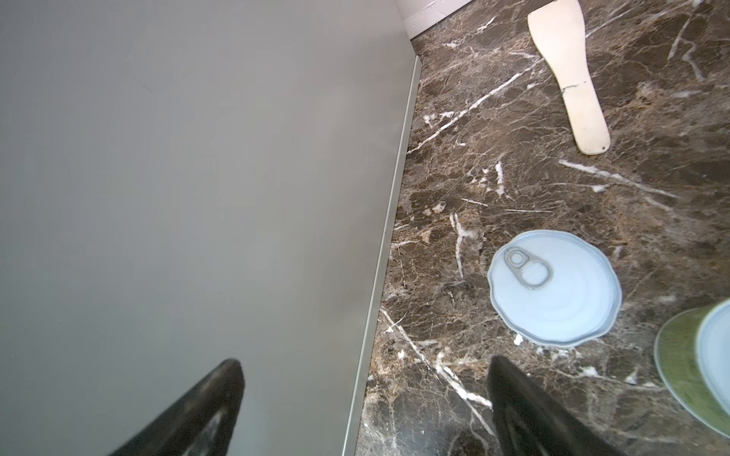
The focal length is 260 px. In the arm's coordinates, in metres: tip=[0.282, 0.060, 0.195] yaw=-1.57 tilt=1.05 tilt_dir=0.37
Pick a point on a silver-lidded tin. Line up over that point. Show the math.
Silver-lidded tin: pixel (553, 288)
Where the gripper would land: (470, 367)
Offset right in the image ≈ 0.075 m
Offset up in the image ≈ 0.045 m
Image right, in the arm's axes = (cos(yaw), sin(yaw)) = (cos(-1.57), sin(-1.57)) = (0.001, -1.000)
Image up, in the arm's axes = (-sin(yaw), cos(yaw)) = (1.000, 0.001)
Move = offset right · image right + offset up · image up = 0.075 · (0.001, -1.000) + 0.045 · (1.000, 0.001) = (0.045, -0.075) m
Goal = tip + move = (0.282, 0.060) + (0.045, -0.075) = (0.327, -0.015) m
Distance to move = √(0.045² + (-0.075)²) = 0.087 m
Lined up before the move (within 0.02 m)? 0.087 ≥ 0.02, so no
